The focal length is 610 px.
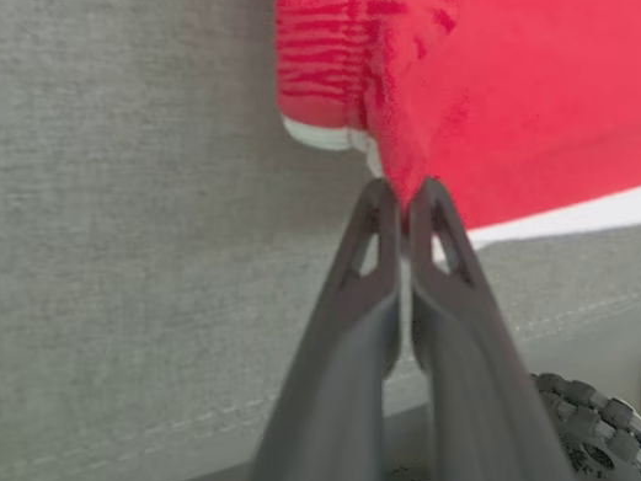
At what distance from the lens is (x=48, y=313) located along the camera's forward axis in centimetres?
14.0

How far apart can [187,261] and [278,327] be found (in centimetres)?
2.9

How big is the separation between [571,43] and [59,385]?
0.165 metres

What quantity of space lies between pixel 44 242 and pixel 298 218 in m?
0.056

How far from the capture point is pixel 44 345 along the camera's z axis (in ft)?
0.461

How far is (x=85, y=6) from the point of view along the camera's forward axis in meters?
0.136

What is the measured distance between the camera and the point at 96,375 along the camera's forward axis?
0.146 meters

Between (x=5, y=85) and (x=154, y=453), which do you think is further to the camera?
(x=154, y=453)

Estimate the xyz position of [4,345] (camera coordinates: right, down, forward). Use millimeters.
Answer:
(-63, 20, 137)

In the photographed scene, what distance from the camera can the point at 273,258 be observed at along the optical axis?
0.158 metres

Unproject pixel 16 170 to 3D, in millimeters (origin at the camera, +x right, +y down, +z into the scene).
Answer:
(-62, -15, 135)

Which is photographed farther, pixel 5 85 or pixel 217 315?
pixel 217 315

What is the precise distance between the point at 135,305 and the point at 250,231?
0.030m

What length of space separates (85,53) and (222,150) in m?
0.036

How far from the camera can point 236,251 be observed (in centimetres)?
15.5

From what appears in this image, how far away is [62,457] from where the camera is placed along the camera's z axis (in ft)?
0.476

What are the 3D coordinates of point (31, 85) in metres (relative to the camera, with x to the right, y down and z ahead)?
(-0.060, -0.033, 0.134)

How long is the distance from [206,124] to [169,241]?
0.094 ft

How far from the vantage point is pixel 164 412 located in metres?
0.152

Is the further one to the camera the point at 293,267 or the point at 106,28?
the point at 293,267

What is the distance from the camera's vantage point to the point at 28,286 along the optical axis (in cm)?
13.8
